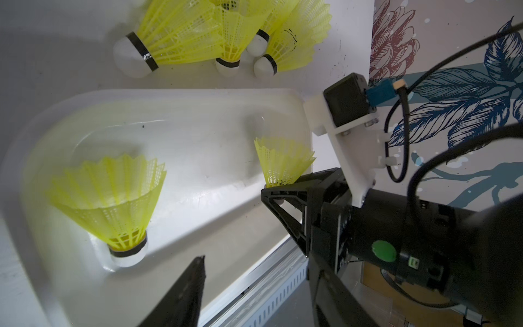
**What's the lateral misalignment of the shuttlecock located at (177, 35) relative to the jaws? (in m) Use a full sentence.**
The arm's lateral step to align the jaws with the shuttlecock located at (177, 35) is 0.059 m left.

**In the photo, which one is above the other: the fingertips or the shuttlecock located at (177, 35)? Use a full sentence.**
The shuttlecock located at (177, 35) appears above the fingertips in the photo.

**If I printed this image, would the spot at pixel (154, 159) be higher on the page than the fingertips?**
Yes.

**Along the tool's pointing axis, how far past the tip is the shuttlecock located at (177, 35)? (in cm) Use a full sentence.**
Only counting the approach direction, the shuttlecock located at (177, 35) is forward of the fingertip plane by 9.3 cm.

